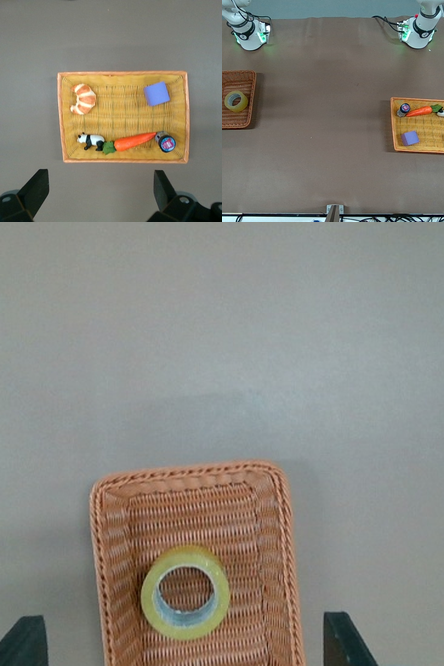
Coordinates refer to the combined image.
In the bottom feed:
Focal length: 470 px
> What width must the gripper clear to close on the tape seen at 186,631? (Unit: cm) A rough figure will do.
That'd be about 11 cm.
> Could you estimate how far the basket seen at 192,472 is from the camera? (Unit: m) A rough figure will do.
Close to 0.58 m.
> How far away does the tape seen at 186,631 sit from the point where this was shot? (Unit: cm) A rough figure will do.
Somewhere near 60 cm.
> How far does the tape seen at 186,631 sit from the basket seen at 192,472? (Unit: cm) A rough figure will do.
~20 cm
